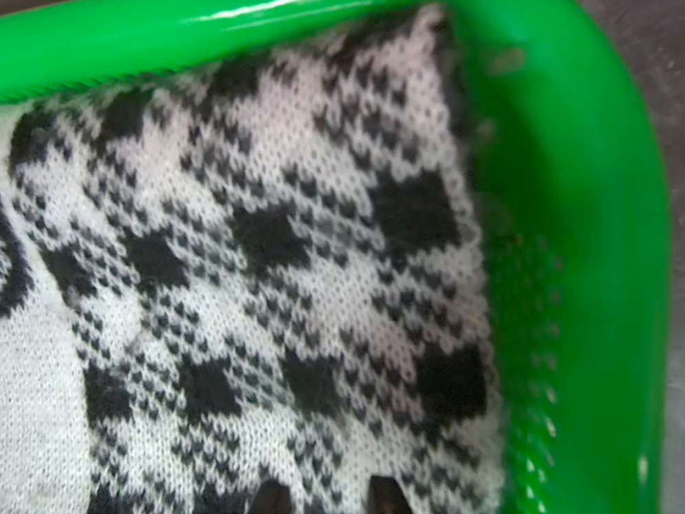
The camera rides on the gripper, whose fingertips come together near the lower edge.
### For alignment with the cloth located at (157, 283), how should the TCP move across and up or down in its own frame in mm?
Correction is 52 millimetres to the left and 14 millimetres up.

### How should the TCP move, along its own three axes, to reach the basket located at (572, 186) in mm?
52 millimetres to the right, 54 millimetres up and 31 millimetres forward in the hand's frame.

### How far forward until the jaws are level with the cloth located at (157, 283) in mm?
61 millimetres.

